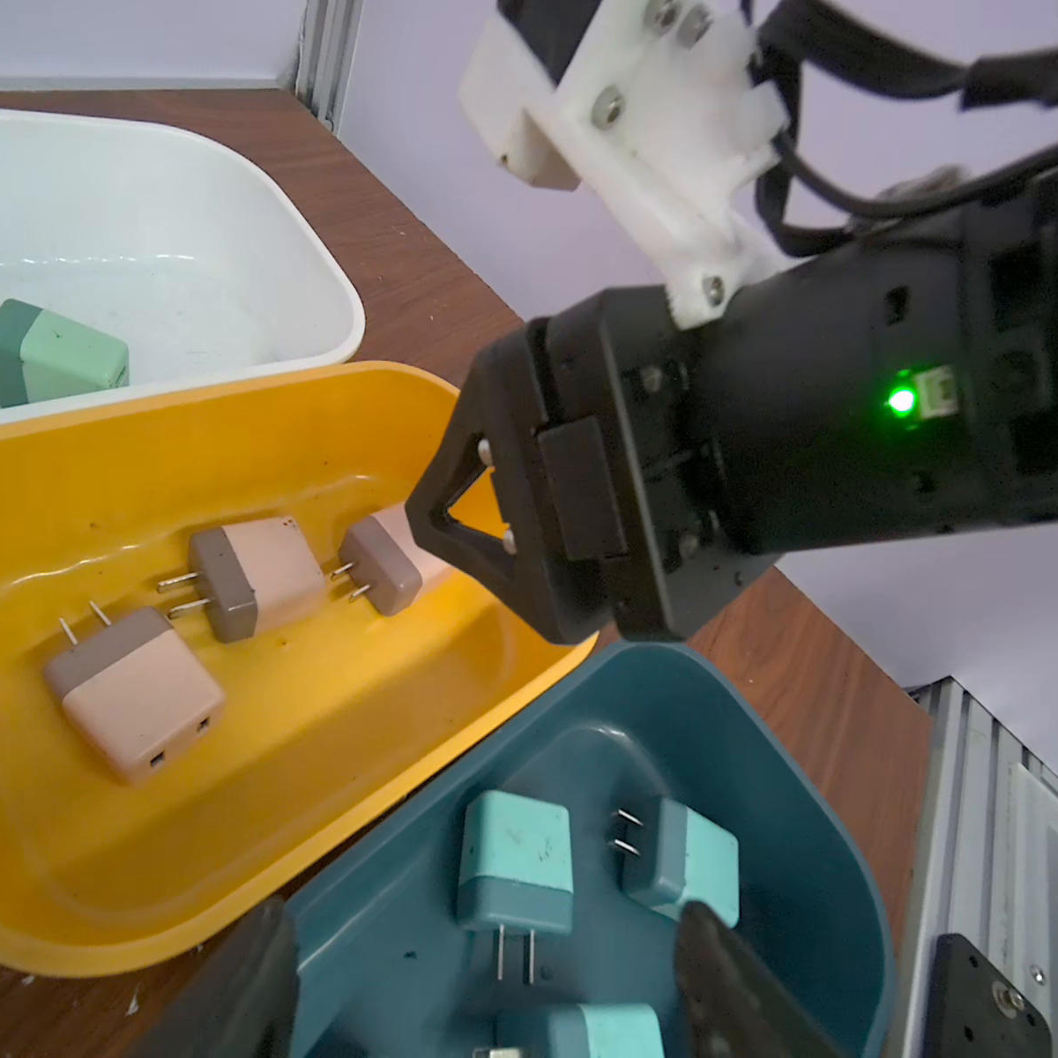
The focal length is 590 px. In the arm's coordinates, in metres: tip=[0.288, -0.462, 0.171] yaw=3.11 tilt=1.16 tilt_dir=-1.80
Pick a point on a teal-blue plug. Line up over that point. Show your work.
Teal-blue plug: pixel (513, 872)
Spot straight below the gripper: (300, 988)
Error right in the picture ≈ 0.068 m
Error up in the picture ≈ 0.034 m
Picture right, in the arm's axes = (cos(yaw), sin(yaw)) = (cos(3.11), sin(3.11)) = (-1.000, 0.032)
Picture up, in the arm's axes = (-sin(yaw), cos(yaw)) = (-0.032, -1.000)
Move = error right × picture right + error up × picture up = 0.068 × (-1.000, 0.032) + 0.034 × (-0.032, -1.000) = (-0.069, -0.032) m
Goal = tip + move = (0.288, -0.462) + (-0.069, -0.032) = (0.219, -0.494) m
Distance to move = √((-0.069)² + (-0.032)²) = 0.076 m
Lined up to begin with (within 0.02 m)? 0.076 ≥ 0.02, so no
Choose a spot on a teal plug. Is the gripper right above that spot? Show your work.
Teal plug: pixel (683, 853)
Spot straight below the gripper: (300, 988)
Error right in the picture ≈ 0.150 m
Error up in the picture ≈ 0.048 m
Picture right, in the arm's axes = (cos(yaw), sin(yaw)) = (cos(3.11), sin(3.11)) = (-1.000, 0.032)
Picture up, in the arm's axes = (-sin(yaw), cos(yaw)) = (-0.032, -1.000)
Move = error right × picture right + error up × picture up = 0.150 × (-1.000, 0.032) + 0.048 × (-0.032, -1.000) = (-0.152, -0.043) m
Goal = tip + move = (0.288, -0.462) + (-0.152, -0.043) = (0.136, -0.505) m
Distance to move = √((-0.152)² + (-0.043)²) = 0.158 m
Lined up (within 0.02 m)? 0.158 ≥ 0.02, so no
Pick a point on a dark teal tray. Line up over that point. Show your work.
Dark teal tray: pixel (643, 729)
Spot straight below the gripper: (300, 988)
Error right in the picture ≈ 0.148 m
Error up in the picture ≈ 0.104 m
Picture right, in the arm's axes = (cos(yaw), sin(yaw)) = (cos(3.11), sin(3.11)) = (-1.000, 0.032)
Picture up, in the arm's axes = (-sin(yaw), cos(yaw)) = (-0.032, -1.000)
Move = error right × picture right + error up × picture up = 0.148 × (-1.000, 0.032) + 0.104 × (-0.032, -1.000) = (-0.151, -0.099) m
Goal = tip + move = (0.288, -0.462) + (-0.151, -0.099) = (0.137, -0.561) m
Distance to move = √((-0.151)² + (-0.099)²) = 0.181 m
Lined up to begin with (within 0.02 m)? 0.181 ≥ 0.02, so no
